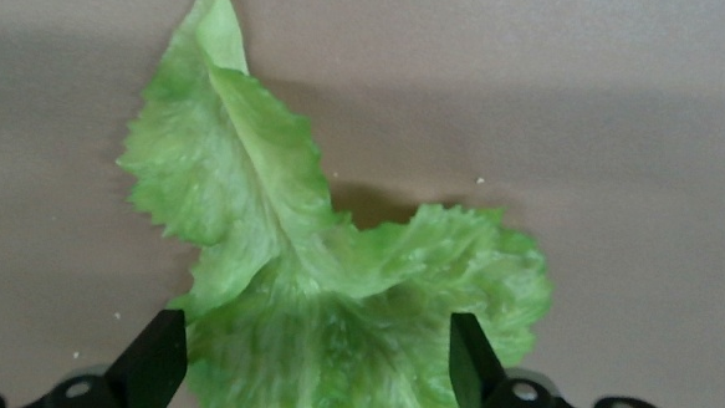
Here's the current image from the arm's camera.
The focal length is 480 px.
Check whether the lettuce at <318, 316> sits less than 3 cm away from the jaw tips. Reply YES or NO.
YES
